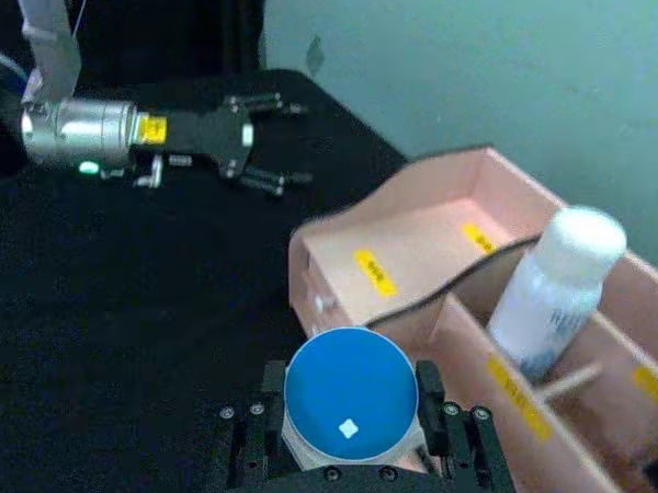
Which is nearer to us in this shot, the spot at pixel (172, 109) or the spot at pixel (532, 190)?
spot at pixel (532, 190)

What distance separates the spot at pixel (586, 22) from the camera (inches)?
14.4

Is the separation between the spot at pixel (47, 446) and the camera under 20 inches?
yes

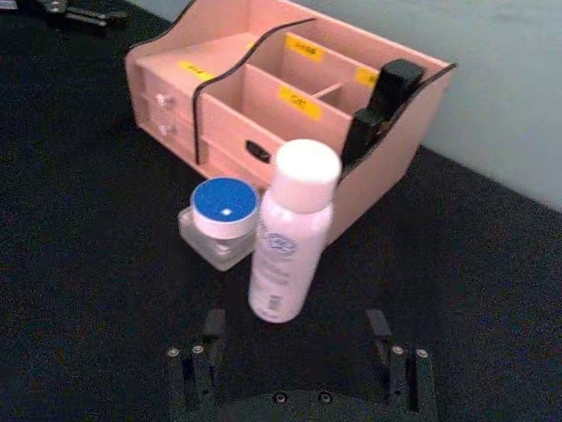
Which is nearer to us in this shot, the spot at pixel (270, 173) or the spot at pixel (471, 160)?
spot at pixel (270, 173)

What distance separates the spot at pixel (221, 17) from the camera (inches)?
16.6

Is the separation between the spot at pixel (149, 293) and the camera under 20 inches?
yes

